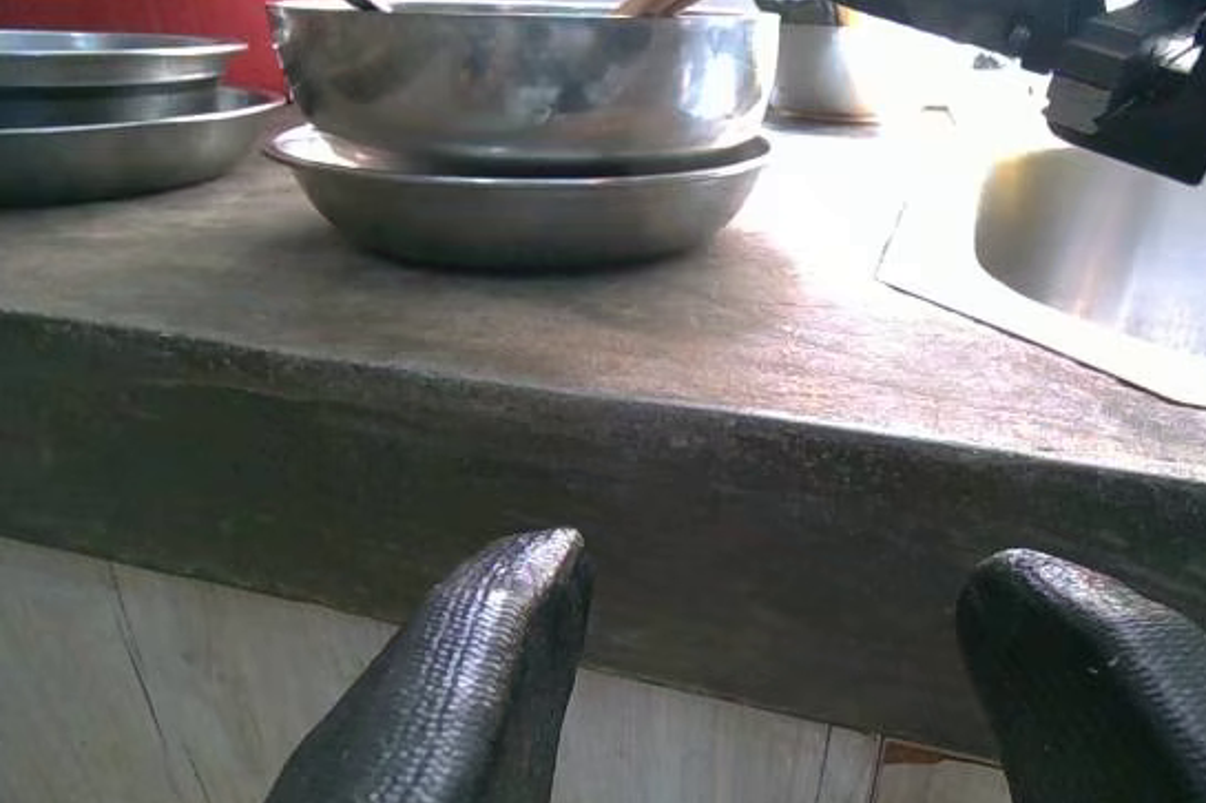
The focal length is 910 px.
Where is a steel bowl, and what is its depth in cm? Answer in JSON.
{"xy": [470, 82], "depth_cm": 23.6}
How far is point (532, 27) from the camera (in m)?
0.23
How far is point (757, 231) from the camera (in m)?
0.33
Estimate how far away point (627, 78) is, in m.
0.24
